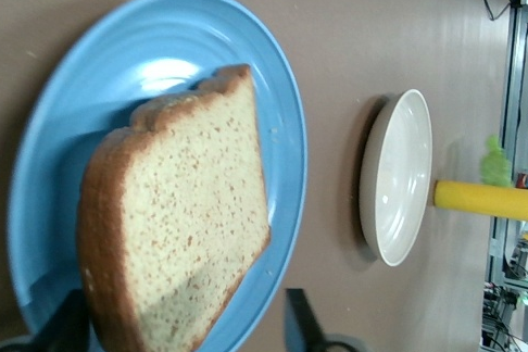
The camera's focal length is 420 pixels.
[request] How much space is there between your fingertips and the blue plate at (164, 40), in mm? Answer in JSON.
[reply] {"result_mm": 120}
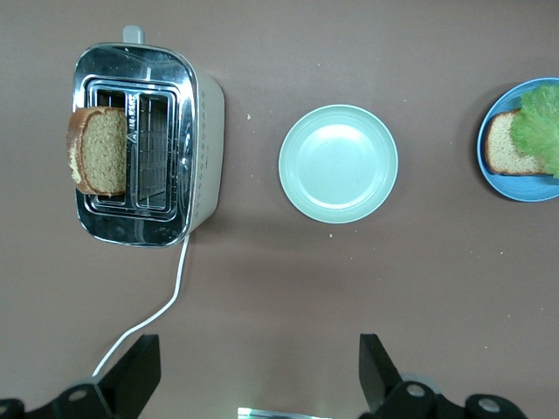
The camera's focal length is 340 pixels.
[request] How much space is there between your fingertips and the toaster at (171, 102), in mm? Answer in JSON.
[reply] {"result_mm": 330}
